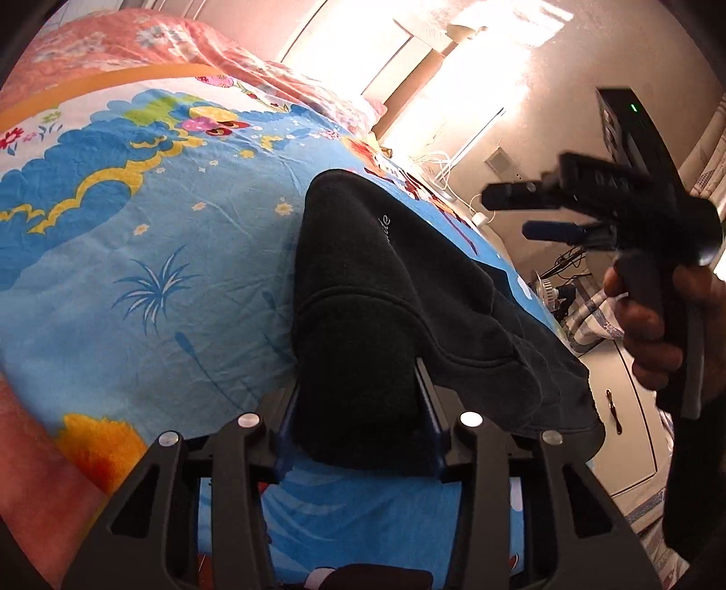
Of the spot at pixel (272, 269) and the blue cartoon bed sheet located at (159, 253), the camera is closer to the blue cartoon bed sheet located at (159, 253).
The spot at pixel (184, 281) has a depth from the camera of 12.8 centimeters.
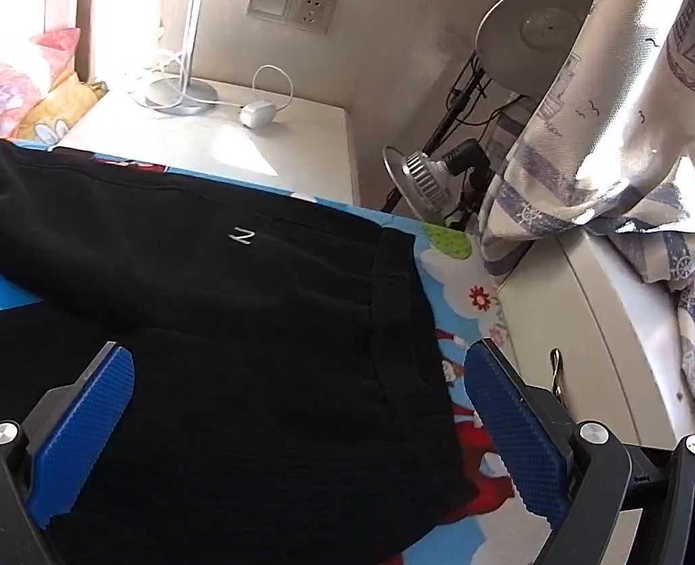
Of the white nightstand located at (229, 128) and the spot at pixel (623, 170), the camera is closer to the spot at pixel (623, 170).
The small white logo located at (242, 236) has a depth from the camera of 45.9 centimeters.
